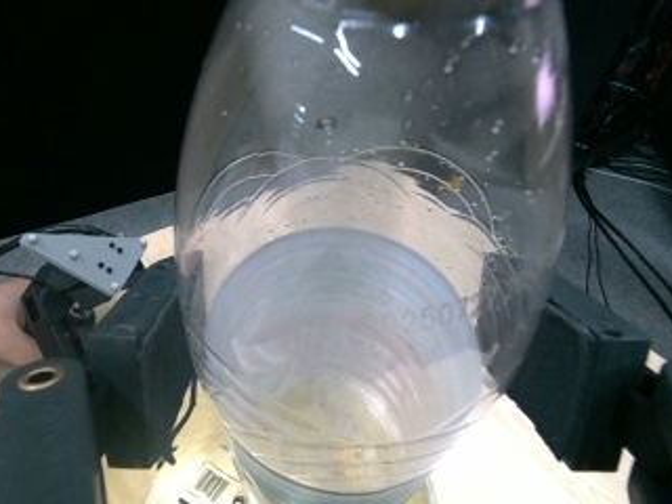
Q1. Compare the depth of the surface at <162, 406> and the surface at <536, 446>; which is closer to the camera?
a: the surface at <162, 406> b: the surface at <536, 446>
A1. a

Q2. does the camera sit more than 120 cm from the surface at <97, 164>
a: Yes b: No
A2. b

Q3. Quick one: how much further out is the surface at <639, 169> than the surface at <80, 292>?
a: 301.1 cm b: 153.1 cm
A3. b

Q4. whether the surface at <202, 446> is farther from the viewer than the surface at <72, 173>
a: Yes b: No
A4. b

Q5. What is the direct line distance between the surface at <536, 446> and the surface at <80, 292>?
a: 38.2 cm b: 64.0 cm
A5. a

Q6. The surface at <97, 164> is how far from the surface at <72, 173>?
a: 4.2 cm b: 0.8 cm c: 1.4 cm d: 2.4 cm
A6. a

